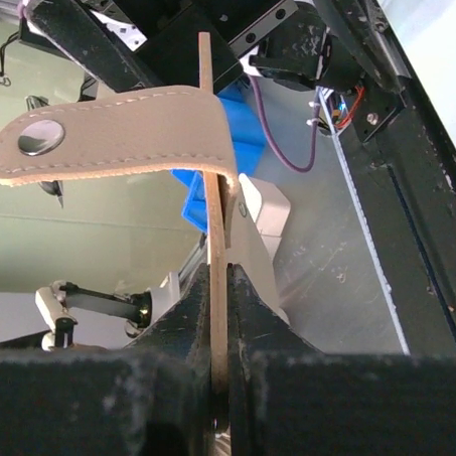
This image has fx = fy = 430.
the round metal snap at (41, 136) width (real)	0.5 inches
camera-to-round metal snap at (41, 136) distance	4.4 inches
